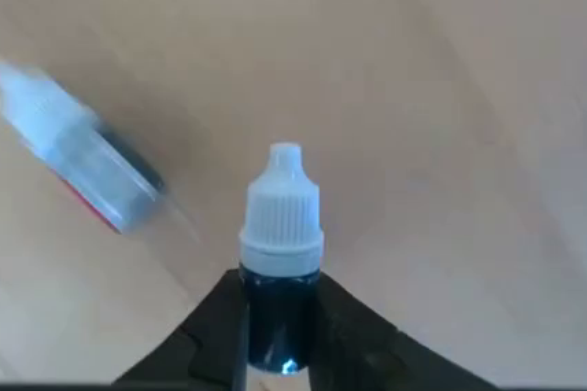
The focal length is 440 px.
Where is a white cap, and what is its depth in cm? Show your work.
Position in the image: (281, 233)
Edge pixels: (281, 143), (281, 276)
Apparent span = 276 - 143 = 133 px
True span: about 2.7 cm
Distance from the camera = focal length * true span / apparent span = 440 * 2.7 / 133 = 8.9 cm
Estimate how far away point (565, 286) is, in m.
0.123
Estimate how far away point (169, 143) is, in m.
0.118
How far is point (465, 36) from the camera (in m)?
0.105
